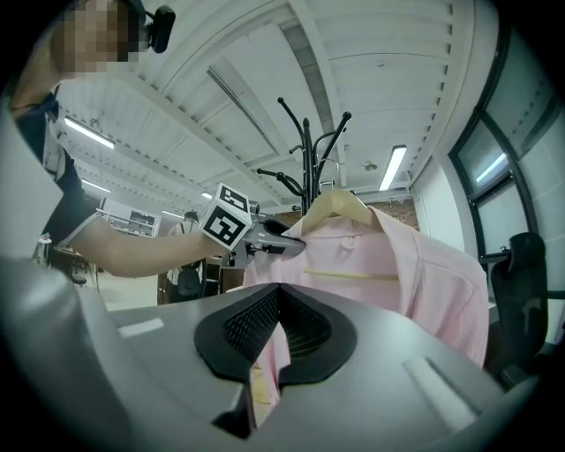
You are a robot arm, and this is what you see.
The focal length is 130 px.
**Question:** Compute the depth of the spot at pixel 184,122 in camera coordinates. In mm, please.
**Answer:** 1279

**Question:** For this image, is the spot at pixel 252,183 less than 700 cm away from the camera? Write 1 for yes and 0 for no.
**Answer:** 1

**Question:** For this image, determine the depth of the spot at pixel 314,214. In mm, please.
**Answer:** 244

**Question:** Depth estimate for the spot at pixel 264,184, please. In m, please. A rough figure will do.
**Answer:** 3.13

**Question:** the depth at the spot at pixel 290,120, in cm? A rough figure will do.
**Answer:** 122

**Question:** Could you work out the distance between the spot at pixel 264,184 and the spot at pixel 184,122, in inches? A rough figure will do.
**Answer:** 83

